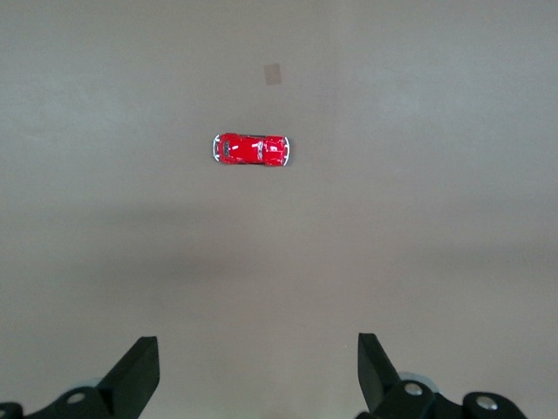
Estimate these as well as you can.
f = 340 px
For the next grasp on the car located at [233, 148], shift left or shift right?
left
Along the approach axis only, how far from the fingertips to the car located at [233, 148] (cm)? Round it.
36
